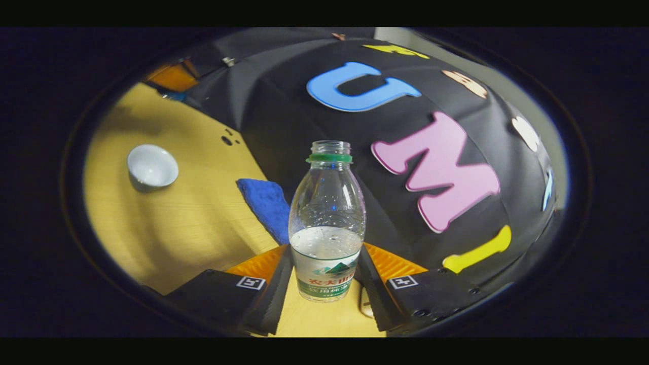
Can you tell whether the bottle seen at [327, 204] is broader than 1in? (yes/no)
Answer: Yes.
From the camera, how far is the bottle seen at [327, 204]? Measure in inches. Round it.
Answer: 4in.
